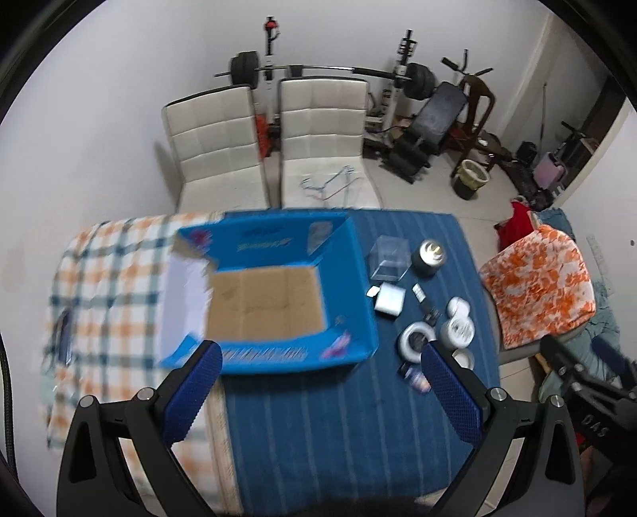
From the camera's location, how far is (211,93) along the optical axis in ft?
2.46

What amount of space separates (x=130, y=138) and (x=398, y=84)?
6.071 feet

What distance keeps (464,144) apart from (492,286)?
147.7 cm

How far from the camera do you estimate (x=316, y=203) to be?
99.7 centimetres

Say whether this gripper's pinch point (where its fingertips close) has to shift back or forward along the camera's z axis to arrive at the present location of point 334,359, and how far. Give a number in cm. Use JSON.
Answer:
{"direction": "forward", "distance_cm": 20.2}

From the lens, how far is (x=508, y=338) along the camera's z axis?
718 mm

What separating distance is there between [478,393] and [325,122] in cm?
118.1

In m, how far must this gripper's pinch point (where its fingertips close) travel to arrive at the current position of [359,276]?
0.28

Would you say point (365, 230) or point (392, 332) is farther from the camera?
point (365, 230)

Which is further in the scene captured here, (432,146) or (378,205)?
(432,146)

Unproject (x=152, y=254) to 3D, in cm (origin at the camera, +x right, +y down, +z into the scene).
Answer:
(-42.0, -4.0, 50.6)

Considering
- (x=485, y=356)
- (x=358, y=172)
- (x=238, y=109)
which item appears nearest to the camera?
(x=485, y=356)

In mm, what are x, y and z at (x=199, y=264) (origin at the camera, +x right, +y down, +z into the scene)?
(-250, -12, 461)

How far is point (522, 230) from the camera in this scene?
4.102ft

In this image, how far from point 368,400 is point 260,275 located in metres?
0.33

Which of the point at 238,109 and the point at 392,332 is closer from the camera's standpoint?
the point at 392,332

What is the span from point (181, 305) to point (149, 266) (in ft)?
0.64

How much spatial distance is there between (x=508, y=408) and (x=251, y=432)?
44.0 centimetres

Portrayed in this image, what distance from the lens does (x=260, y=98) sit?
62.28 inches

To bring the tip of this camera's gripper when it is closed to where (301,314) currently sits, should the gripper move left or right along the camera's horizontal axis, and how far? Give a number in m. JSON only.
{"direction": "left", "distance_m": 0.036}

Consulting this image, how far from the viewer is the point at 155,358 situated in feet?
1.32

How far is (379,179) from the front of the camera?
5.661 ft

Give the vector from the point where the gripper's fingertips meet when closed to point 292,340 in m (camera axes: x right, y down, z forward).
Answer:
(-0.052, 0.097, 0.311)

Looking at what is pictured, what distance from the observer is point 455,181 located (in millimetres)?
1724

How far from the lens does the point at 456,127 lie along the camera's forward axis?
5.293 feet

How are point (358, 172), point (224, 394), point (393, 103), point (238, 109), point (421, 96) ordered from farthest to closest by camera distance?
point (393, 103) → point (421, 96) → point (358, 172) → point (238, 109) → point (224, 394)

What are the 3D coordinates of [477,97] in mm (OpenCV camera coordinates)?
(1181, -1297, 1191)
